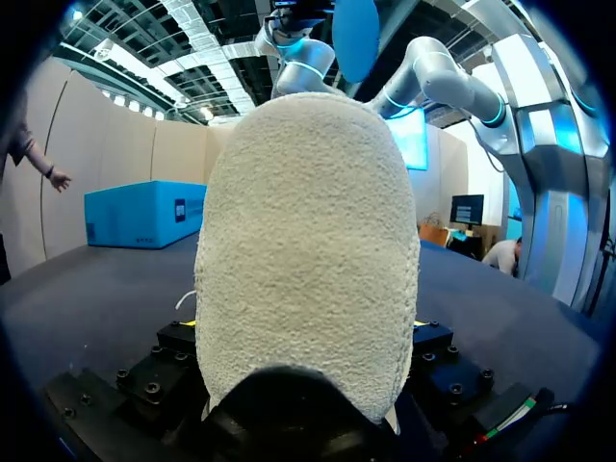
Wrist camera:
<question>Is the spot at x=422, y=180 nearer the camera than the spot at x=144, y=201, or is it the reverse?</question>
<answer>spot at x=144, y=201</answer>
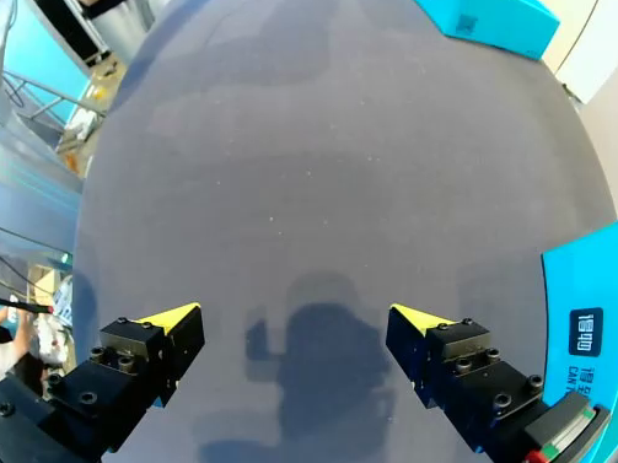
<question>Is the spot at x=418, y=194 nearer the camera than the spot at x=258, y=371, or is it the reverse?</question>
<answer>spot at x=258, y=371</answer>
